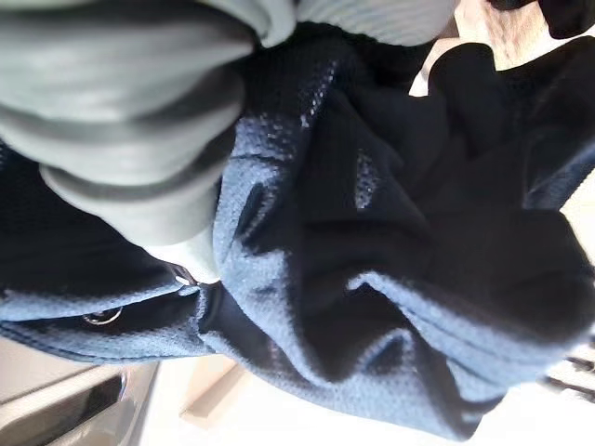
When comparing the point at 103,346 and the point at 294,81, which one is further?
the point at 103,346

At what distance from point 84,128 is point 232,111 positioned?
2.4 cm

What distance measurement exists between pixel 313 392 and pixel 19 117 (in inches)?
3.14

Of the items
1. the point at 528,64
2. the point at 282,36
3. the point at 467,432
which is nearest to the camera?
the point at 282,36

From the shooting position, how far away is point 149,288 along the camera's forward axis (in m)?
0.084

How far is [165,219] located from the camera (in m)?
0.062

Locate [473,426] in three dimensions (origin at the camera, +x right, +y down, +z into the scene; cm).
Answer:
(4.6, 4.6, 7.1)

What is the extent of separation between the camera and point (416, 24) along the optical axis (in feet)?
0.208

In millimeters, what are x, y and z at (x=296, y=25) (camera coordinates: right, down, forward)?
(3, -44, 62)

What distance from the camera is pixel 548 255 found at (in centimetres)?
6.7

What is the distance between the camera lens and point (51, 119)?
0.044 m

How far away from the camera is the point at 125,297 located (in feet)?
0.266

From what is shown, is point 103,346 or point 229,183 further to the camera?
point 103,346

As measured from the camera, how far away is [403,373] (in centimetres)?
6.7

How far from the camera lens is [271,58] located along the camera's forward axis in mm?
62

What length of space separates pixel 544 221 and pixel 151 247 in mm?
93

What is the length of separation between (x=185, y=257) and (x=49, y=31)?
48mm

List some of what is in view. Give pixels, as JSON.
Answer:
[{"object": "cloth", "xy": [372, 232]}]
